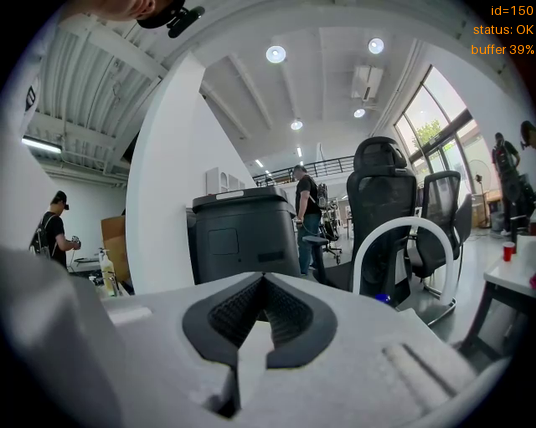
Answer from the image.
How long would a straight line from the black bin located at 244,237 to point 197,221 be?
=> 0.280 m
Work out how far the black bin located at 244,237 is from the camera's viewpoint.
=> 0.569 m
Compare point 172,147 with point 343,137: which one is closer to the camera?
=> point 172,147
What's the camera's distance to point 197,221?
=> 0.628 m
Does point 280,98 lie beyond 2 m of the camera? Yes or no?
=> yes
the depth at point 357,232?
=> 0.436 m
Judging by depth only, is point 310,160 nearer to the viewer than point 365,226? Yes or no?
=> no
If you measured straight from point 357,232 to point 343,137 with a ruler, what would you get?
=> 5.989 m
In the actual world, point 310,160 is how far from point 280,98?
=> 3.024 m
